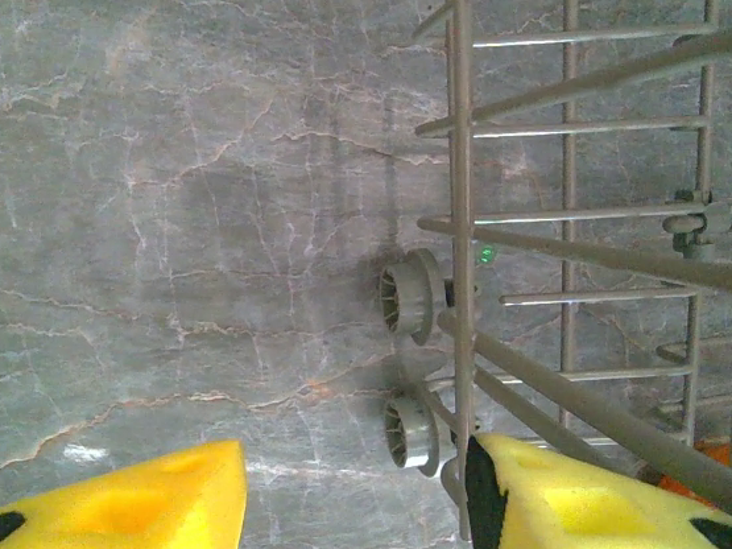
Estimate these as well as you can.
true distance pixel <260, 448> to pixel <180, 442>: 1.2 inches
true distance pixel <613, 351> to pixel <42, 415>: 9.5 inches
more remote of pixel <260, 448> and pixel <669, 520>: pixel <260, 448>
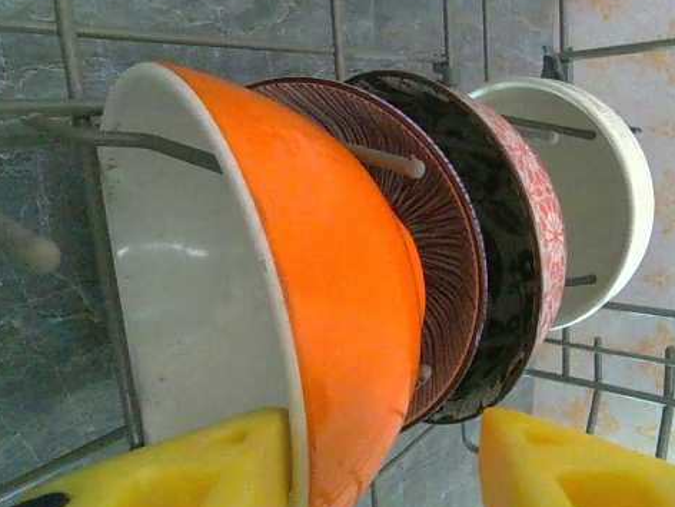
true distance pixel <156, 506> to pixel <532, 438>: 2.0 inches
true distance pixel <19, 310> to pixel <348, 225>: 5.1 inches
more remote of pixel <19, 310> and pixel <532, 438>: pixel <19, 310>
